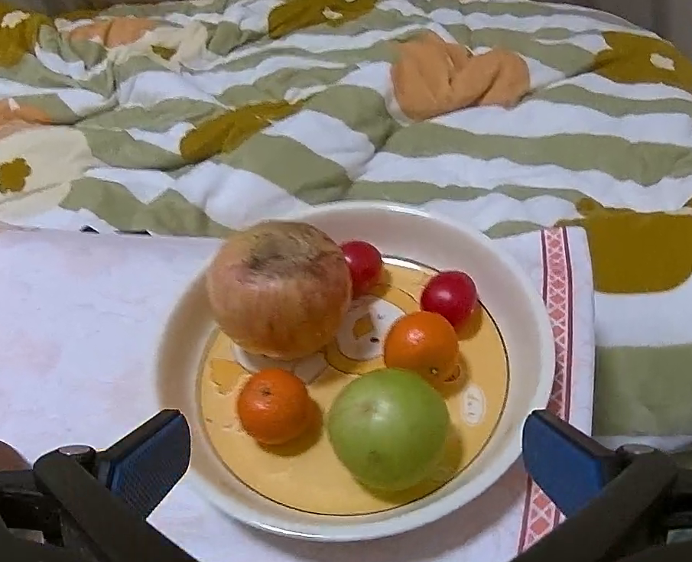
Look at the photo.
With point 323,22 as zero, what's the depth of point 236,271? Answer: -81.2 centimeters
